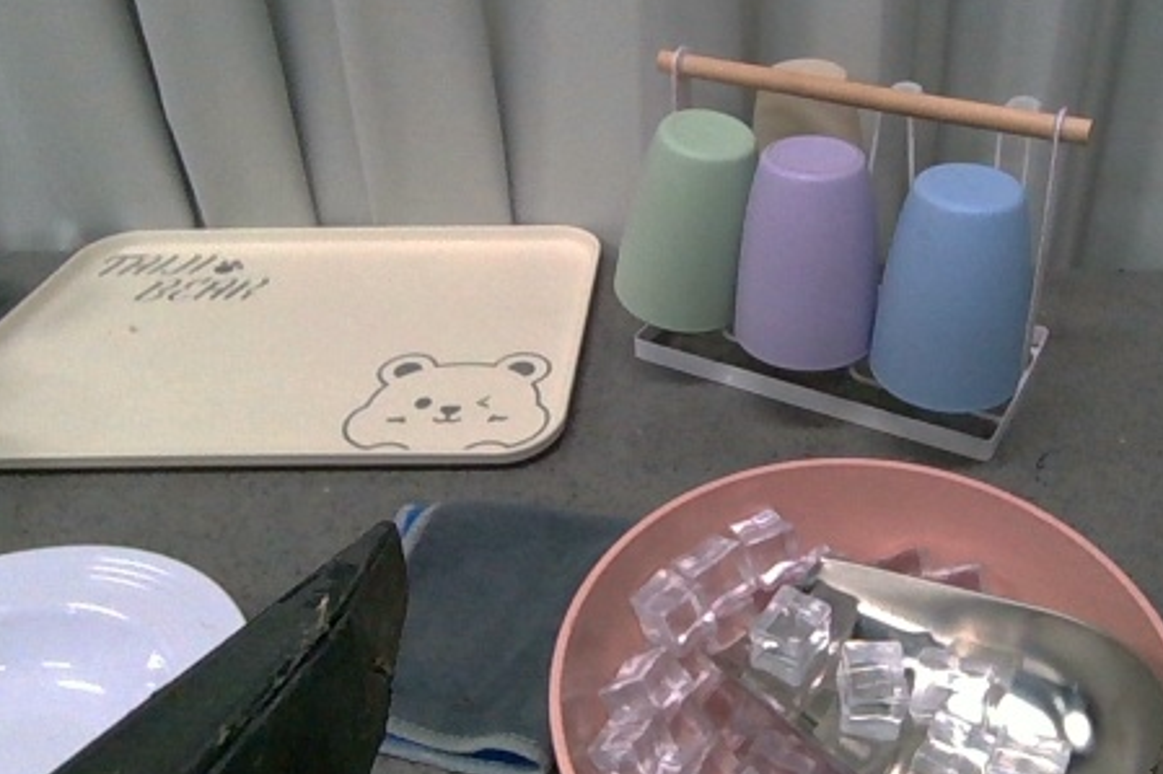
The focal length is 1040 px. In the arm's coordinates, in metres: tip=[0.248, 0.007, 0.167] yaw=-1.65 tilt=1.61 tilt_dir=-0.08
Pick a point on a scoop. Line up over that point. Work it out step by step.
Scoop: pixel (879, 697)
Where the gripper would land: below the image
Gap right in the image ≈ 0.036 m
Gap up in the image ≈ 0.159 m
Image right, in the arm's axes = (cos(yaw), sin(yaw)) = (cos(-1.65), sin(-1.65)) = (-0.079, -0.997)
Image up, in the arm's axes = (-sin(yaw), cos(yaw)) = (0.997, -0.079)
Move = gap right × image right + gap up × image up = 0.036 × (-0.079, -0.997) + 0.159 × (0.997, -0.079) = (0.156, -0.048) m
Goal = tip + move = (0.248, 0.007) + (0.156, -0.048) = (0.404, -0.041) m
Length of the move = √(0.156² + (-0.048)²) = 0.163 m
Already lined up (within 0.02 m)? 0.163 ≥ 0.02, so no
